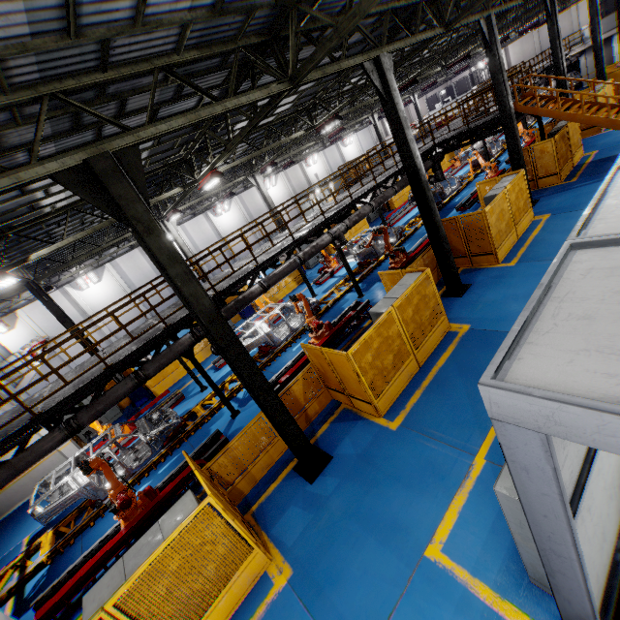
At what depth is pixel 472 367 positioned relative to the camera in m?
8.27

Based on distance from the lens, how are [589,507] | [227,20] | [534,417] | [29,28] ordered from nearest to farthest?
[534,417] → [589,507] → [29,28] → [227,20]

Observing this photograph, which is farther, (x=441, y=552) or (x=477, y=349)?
(x=477, y=349)

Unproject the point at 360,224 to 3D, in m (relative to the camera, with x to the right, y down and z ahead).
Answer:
(4.19, -7.07, 25.55)

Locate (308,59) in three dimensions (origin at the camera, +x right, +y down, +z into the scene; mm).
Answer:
(-31, -5330, 6598)

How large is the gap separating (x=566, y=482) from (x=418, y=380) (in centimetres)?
658

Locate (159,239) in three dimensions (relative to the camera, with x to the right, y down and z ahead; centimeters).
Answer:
(-271, -126, 558)

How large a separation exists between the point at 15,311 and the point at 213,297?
2717 cm

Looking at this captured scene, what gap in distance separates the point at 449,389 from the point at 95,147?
9050 mm

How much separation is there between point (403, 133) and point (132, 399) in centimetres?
1737

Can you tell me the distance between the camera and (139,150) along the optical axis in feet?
18.1

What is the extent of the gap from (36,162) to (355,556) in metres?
8.55

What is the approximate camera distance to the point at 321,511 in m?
6.84

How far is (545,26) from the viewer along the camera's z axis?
3956cm

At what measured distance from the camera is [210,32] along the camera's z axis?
5805 millimetres

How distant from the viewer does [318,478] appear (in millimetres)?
7617

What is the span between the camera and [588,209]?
10.7ft

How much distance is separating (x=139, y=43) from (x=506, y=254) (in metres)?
13.0

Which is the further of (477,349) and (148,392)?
(148,392)

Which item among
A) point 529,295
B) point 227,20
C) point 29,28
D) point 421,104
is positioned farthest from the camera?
point 421,104

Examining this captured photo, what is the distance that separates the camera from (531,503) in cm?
246

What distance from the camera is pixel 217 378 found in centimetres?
1533

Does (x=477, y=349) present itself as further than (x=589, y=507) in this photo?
Yes
